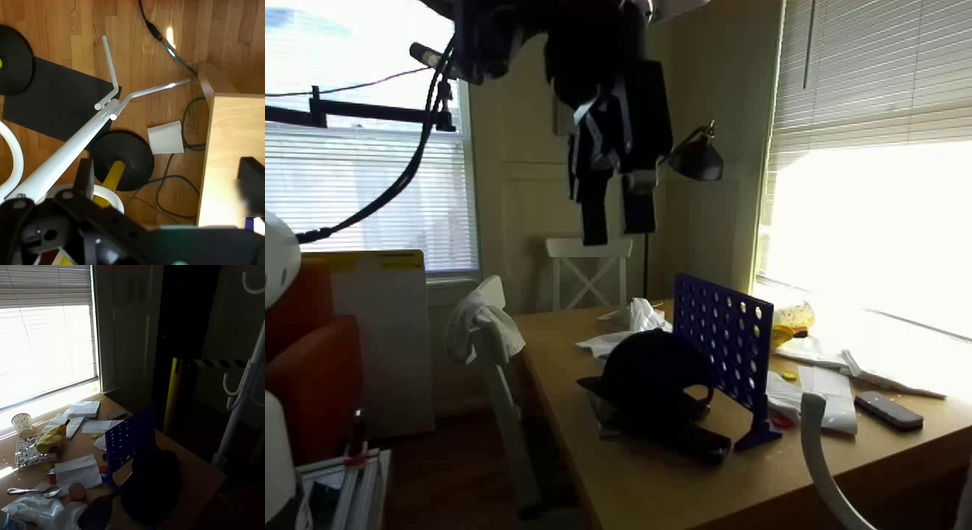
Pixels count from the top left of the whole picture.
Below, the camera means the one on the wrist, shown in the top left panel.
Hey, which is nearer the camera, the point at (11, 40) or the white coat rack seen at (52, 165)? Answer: The white coat rack seen at (52, 165).
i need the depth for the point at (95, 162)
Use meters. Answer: Roughly 1.442 m.
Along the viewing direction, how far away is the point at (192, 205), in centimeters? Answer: Roughly 145.6 cm.
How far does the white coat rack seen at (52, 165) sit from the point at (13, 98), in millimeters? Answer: Roughly 1070 mm.
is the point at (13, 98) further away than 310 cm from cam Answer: No.
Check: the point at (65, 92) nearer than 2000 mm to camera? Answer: Yes.
